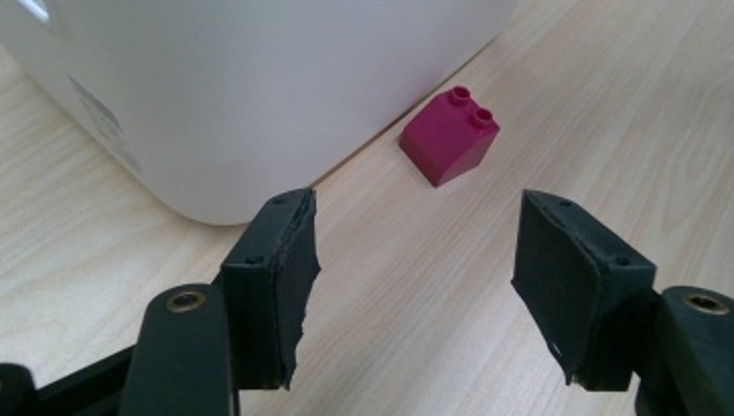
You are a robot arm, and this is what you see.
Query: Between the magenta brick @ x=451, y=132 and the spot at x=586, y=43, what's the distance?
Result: about 17.6 cm
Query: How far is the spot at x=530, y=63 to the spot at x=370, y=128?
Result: about 14.3 cm
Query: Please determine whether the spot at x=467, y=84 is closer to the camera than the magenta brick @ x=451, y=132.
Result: no
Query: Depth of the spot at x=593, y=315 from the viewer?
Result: about 7.3 cm
